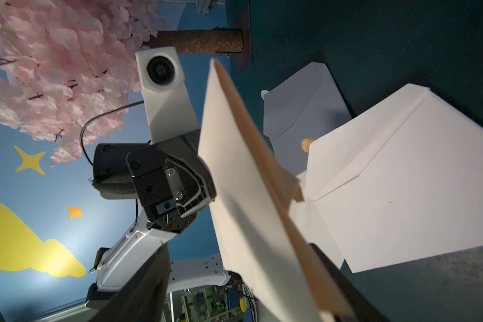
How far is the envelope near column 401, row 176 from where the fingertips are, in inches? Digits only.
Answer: 7.9
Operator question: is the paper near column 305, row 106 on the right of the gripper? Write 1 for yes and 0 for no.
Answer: 1
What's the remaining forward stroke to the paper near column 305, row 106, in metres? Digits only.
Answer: 0.253
